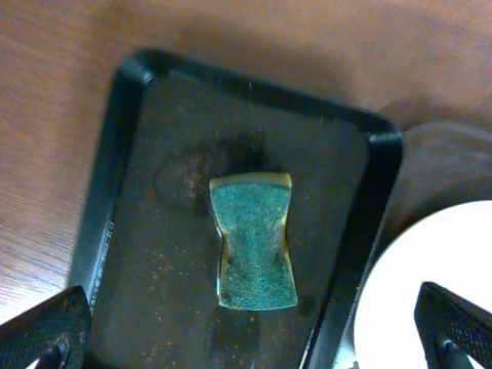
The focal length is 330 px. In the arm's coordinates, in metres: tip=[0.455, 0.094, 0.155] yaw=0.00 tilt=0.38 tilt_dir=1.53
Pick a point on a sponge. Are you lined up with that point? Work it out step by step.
Sponge: pixel (250, 196)
Where the gripper would land: (251, 219)
Offset right in the picture ≈ -0.001 m
Offset up in the picture ≈ 0.016 m
Picture right, in the arm's axes = (cos(yaw), sin(yaw)) = (cos(0.00), sin(0.00)) = (1.000, 0.000)
Picture up, in the arm's axes = (-sin(yaw), cos(yaw)) = (0.000, 1.000)
Move = offset right × picture right + offset up × picture up = -0.001 × (1.000, 0.000) + 0.016 × (0.000, 1.000) = (-0.001, 0.016) m
Goal = tip + move = (0.455, 0.094) + (-0.001, 0.016) = (0.454, 0.110) m
Distance to move = √((-0.001)² + 0.016²) = 0.016 m
Lined up (within 0.02 m)? 0.016 < 0.02, so yes
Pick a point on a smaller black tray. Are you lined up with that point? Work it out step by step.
Smaller black tray: pixel (203, 123)
Where the gripper would land: (251, 219)
Offset right in the picture ≈ -0.036 m
Offset up in the picture ≈ 0.067 m
Picture right, in the arm's axes = (cos(yaw), sin(yaw)) = (cos(0.00), sin(0.00)) = (1.000, 0.000)
Picture up, in the arm's axes = (-sin(yaw), cos(yaw)) = (0.000, 1.000)
Move = offset right × picture right + offset up × picture up = -0.036 × (1.000, 0.000) + 0.067 × (0.000, 1.000) = (-0.036, 0.067) m
Goal = tip + move = (0.455, 0.094) + (-0.036, 0.067) = (0.419, 0.161) m
Distance to move = √((-0.036)² + 0.067²) = 0.076 m
Lined up (within 0.02 m)? 0.076 ≥ 0.02, so no
